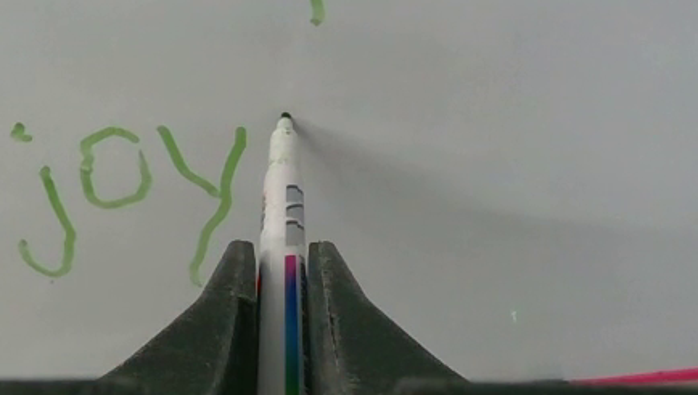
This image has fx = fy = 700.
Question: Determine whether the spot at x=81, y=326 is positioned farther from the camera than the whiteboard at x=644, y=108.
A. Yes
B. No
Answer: A

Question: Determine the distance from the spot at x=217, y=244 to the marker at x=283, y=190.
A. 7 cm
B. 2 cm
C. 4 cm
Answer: A

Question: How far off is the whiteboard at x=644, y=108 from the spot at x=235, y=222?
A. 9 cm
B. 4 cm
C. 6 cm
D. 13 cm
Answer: D

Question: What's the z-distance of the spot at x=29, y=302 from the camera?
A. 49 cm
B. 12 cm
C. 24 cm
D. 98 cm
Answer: C

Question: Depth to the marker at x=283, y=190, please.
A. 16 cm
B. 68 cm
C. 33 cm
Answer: A

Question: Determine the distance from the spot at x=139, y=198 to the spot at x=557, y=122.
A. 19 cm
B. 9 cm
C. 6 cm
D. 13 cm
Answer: D

